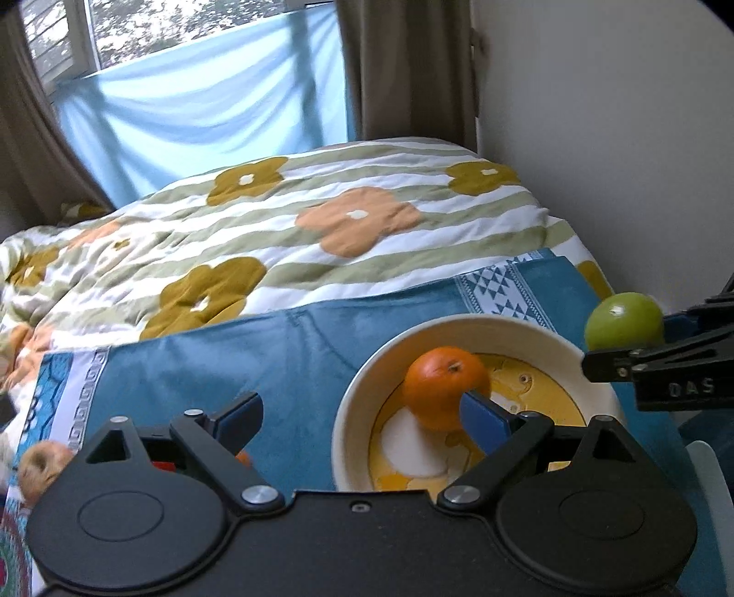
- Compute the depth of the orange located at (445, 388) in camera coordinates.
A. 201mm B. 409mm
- A
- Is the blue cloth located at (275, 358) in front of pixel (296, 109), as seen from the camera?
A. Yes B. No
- A
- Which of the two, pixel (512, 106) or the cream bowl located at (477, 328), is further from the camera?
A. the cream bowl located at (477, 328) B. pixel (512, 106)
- B
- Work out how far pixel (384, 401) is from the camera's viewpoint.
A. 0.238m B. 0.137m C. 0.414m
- A
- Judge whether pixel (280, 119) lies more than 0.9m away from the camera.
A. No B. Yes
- B
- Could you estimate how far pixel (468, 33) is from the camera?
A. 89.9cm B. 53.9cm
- A
